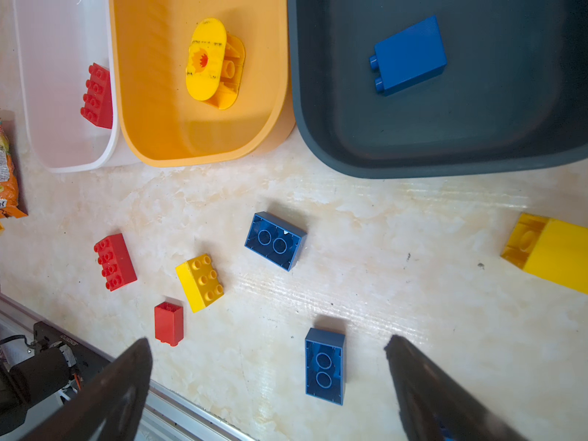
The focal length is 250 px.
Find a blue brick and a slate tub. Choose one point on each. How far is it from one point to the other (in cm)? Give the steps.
Blue brick: at (408, 55), depth ≈ 16.8 cm
Slate tub: at (486, 145), depth ≈ 16.6 cm
Offset across the image ≈ 7.7 cm
Depth offset = 16.8 - 16.6 = 0.2 cm
Straight-line distance = sqrt(offset across the image^2 + depth offset^2) = sqrt(7.7^2 + 0.2^2) = 7.7 cm
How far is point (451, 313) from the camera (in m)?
0.187
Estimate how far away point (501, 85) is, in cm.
16.2
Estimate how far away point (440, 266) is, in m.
0.187
